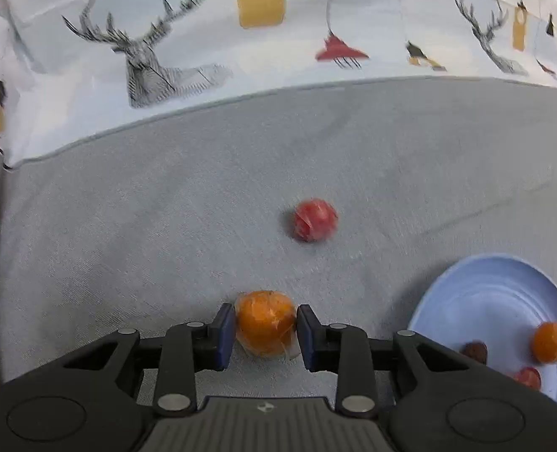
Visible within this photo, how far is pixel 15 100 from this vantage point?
0.872 feet

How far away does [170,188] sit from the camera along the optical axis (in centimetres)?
25.0

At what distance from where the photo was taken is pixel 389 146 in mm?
290

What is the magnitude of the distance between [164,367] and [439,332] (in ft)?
0.61

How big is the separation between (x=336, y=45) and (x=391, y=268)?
1.061ft

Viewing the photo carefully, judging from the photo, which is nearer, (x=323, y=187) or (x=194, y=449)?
(x=194, y=449)

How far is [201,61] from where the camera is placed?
34.3cm

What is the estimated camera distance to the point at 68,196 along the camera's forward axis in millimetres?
240

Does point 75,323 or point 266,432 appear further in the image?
point 75,323

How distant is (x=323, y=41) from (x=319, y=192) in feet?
0.85

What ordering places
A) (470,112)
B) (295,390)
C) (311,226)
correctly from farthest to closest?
(470,112) → (311,226) → (295,390)

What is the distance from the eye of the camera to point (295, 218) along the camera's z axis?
233 millimetres

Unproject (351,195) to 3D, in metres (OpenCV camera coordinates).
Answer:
(0.060, -0.025, 0.257)

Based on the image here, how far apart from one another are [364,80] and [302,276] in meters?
0.27

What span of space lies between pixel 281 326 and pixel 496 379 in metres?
0.11

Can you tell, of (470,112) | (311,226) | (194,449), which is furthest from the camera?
(470,112)

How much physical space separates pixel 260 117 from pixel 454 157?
0.21m

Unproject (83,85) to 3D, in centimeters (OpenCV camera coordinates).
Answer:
(-24.2, -18.0, 31.2)

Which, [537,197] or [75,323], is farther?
[537,197]

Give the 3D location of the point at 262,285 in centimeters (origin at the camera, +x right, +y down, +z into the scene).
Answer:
(-1.1, 4.0, 21.3)

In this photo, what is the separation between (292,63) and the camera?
0.36 metres

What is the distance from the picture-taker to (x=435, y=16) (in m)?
0.41

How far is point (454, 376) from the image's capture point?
0.06 m
